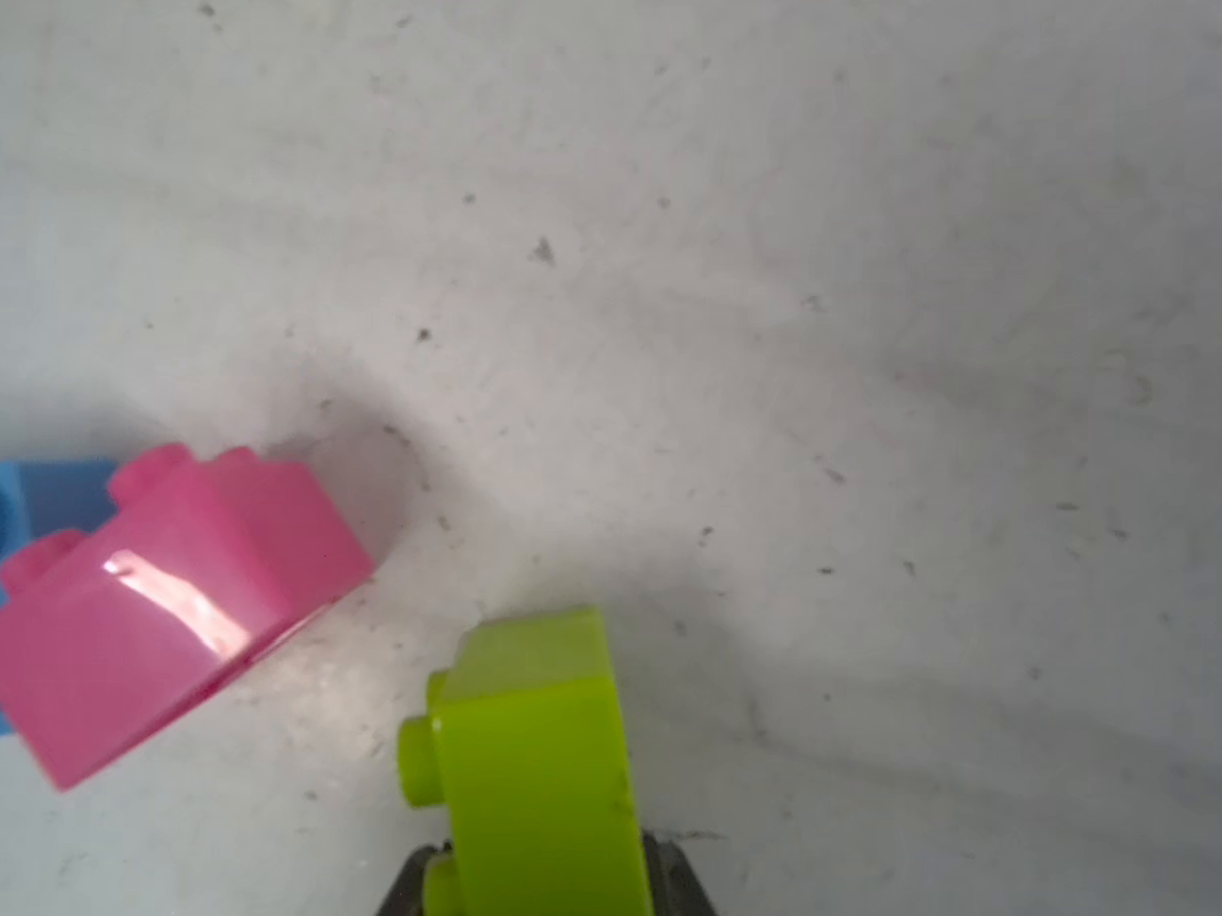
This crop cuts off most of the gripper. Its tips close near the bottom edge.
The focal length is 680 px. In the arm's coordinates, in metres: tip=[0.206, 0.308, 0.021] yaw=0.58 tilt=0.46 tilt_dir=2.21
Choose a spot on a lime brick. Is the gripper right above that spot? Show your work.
Lime brick: pixel (539, 791)
Going straight down, the gripper lands at: (552, 882)
Error right in the image ≈ 0.000 m
Error up in the image ≈ 0.022 m
Image right, in the arm's axes = (cos(yaw), sin(yaw)) = (cos(0.58), sin(0.58)) = (0.836, 0.548)
Image up, in the arm's axes = (-sin(yaw), cos(yaw)) = (-0.548, 0.836)
Move = error right × image right + error up × image up = 0.000 × (0.836, 0.548) + 0.022 × (-0.548, 0.836) = (-0.012, 0.018) m
Target = tip + move = (0.206, 0.308) + (-0.012, 0.018) = (0.194, 0.326) m
Length of the move = √((-0.012)² + 0.018²) = 0.022 m
Lined up (within 0.02 m)? 0.022 ≥ 0.02, so no
